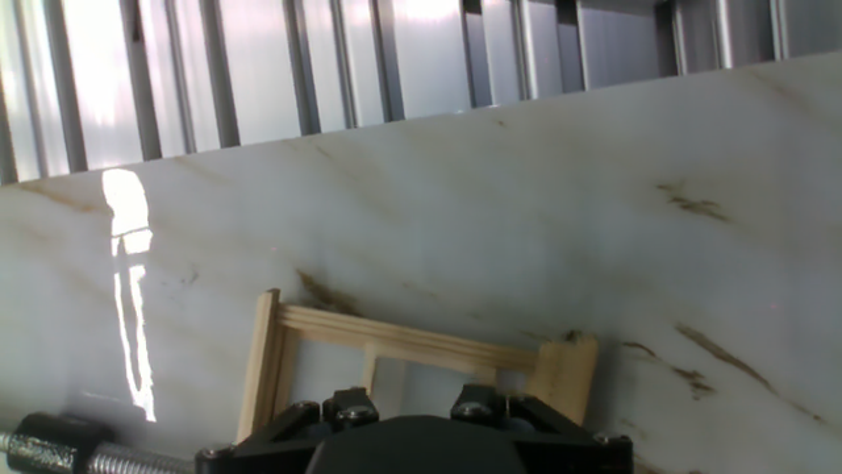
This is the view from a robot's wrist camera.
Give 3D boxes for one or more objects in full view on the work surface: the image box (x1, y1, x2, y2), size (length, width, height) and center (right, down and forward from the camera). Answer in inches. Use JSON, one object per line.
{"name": "wooden frame", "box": [237, 290, 597, 441], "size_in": [5.9, 2.5, 0.9], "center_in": [-0.1, 2.5, 10.4]}

